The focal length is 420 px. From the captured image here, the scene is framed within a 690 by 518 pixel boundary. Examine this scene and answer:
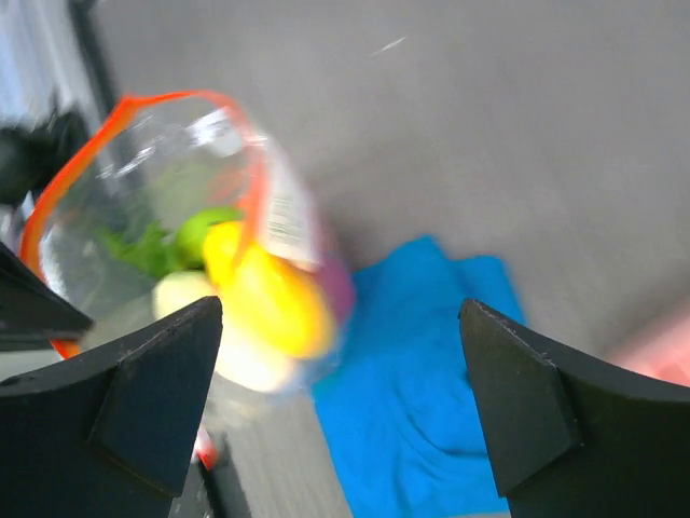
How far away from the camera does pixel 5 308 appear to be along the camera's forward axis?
196mm

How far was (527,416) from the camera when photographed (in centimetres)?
9.6

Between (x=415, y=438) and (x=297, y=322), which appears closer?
(x=297, y=322)

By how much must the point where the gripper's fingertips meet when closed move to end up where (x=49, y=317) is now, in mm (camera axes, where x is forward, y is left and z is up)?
(59, 146, -12)

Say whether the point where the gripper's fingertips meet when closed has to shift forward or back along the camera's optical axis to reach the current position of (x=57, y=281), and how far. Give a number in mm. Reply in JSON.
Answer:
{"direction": "forward", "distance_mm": 89}

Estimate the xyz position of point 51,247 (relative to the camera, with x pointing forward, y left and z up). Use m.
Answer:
(0.240, 0.170, 0.006)

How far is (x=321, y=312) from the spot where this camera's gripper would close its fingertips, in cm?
14.7

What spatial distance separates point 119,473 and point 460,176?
1.339 feet

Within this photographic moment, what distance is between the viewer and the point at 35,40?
542mm

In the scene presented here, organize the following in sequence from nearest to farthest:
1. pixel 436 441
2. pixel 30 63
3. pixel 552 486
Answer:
pixel 552 486 → pixel 436 441 → pixel 30 63

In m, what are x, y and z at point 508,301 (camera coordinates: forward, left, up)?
(0.400, -0.154, -0.041)

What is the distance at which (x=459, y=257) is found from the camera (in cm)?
42.8

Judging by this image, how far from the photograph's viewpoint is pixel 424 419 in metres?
0.405

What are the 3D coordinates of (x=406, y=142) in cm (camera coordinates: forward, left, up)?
(44.9, -6.4, 12.3)

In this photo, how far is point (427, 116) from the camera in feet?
1.469

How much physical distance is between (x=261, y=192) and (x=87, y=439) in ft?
0.611

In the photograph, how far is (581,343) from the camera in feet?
1.316

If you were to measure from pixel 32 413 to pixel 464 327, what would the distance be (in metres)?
0.122

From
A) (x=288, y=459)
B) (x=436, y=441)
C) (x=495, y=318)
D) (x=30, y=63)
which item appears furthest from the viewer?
(x=30, y=63)

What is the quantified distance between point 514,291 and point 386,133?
210 millimetres

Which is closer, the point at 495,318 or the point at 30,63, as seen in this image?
the point at 495,318

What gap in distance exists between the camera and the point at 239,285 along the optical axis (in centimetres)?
27.9

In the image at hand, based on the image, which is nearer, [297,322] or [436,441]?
[297,322]

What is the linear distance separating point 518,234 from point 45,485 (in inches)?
16.55

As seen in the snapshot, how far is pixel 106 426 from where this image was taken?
0.080m

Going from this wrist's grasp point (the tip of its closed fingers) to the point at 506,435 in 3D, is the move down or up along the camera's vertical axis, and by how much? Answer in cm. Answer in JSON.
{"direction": "down", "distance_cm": 2.8}
